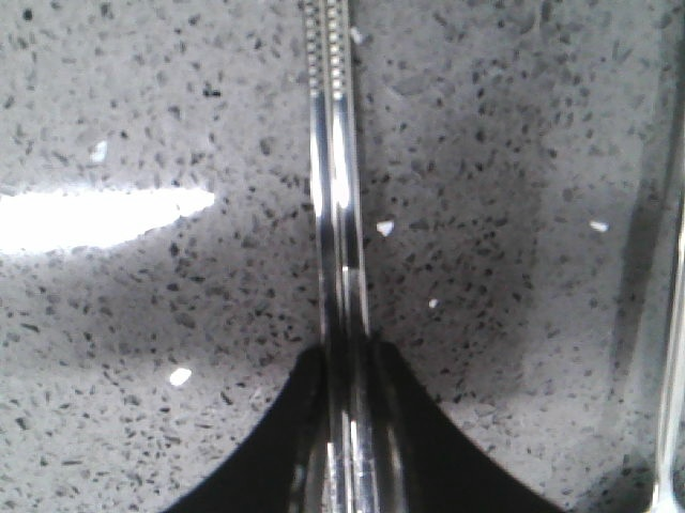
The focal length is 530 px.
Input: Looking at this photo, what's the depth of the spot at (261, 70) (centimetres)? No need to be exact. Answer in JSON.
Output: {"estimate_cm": 10}
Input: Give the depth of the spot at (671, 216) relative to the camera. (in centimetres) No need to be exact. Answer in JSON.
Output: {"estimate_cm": 12}
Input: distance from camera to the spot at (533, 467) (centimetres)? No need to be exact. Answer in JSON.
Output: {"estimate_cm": 14}
